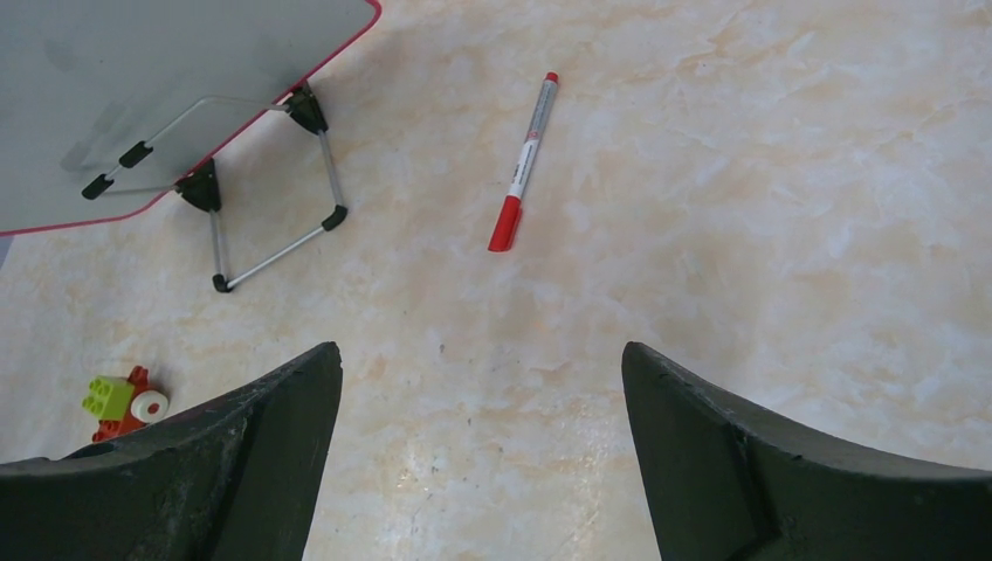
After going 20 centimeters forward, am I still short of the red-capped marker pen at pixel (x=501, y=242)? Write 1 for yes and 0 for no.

0

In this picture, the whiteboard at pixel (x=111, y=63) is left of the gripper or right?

left

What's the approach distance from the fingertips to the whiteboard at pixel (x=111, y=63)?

roughly 22.7 centimeters

